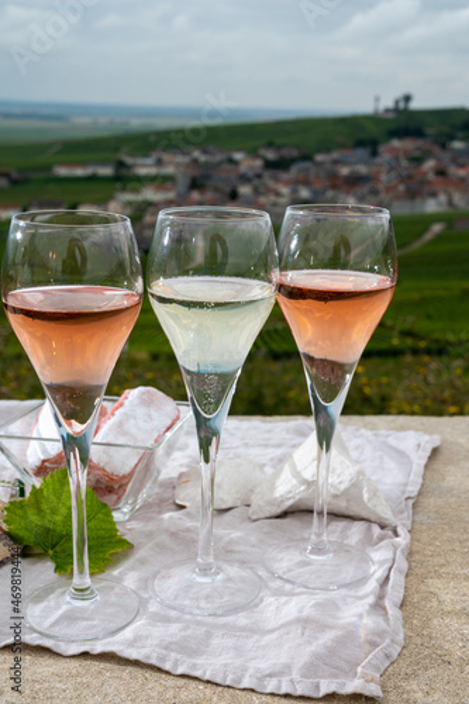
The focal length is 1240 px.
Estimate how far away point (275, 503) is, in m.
0.815
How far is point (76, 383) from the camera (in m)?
0.654
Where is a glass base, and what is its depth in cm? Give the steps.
Position in the image: (82, 611)
Edges: (26, 616), (138, 607)
Apparent span = √((138 − 26)² + (616 − 607)²) = 112 px
Real span ≈ 6.2 cm
Depth = focal length × real span / apparent span = 1240 × 6.2 / 112 = 68.6 cm
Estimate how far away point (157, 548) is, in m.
0.767
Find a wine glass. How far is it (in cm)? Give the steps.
Position in the image: (210, 359)
Edges: (204, 613), (213, 207)
Apparent span = √((213 − 204)² + (613 − 207)²) = 406 px
Real span ≈ 22.0 cm
Depth = focal length × real span / apparent span = 1240 × 22.0 / 406 = 67.2 cm
